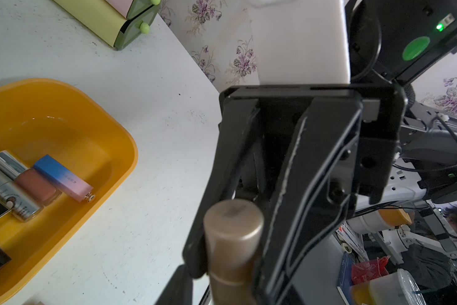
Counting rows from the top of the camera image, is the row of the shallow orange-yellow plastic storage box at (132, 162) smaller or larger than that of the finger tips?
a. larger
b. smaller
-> b
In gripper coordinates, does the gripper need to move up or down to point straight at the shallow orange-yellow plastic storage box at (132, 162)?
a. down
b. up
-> a
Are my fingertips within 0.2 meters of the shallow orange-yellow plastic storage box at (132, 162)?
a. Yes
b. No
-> b
